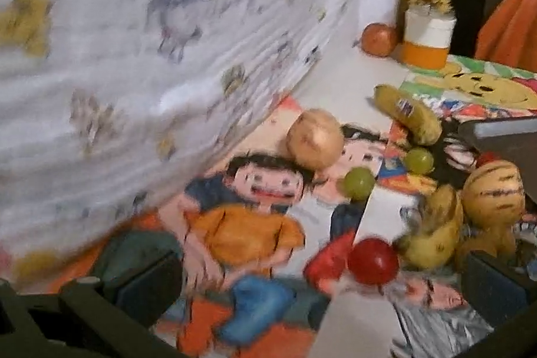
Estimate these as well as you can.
[request] Calling sorted(objects, key=lambda o: o.y) on pixel coordinates with y pointing down, which is first, the striped yellow melon or the glossy red tomato at (372, 259)?
[reply] The striped yellow melon
[request] A speaker who always confuses left and right asks for 'the right one' of the glossy red tomato at (372, 259) and the striped yellow melon in this picture. Which do they actually want, the glossy red tomato at (372, 259) or the striped yellow melon?
[reply] The glossy red tomato
[request] Looking from the camera, where would a wedge on the glossy red tomato at (372, 259) stop it from drifting sideways into the striped yellow melon, right or left?
[reply] Right
[request] Laying a cloth over one half of the frame, right or left, which half leaves the yellow banana covered?
[reply] Right
[request] If you cut the picture in two and binned the half without the yellow banana, which half, right or left, did you bin?
[reply] Left
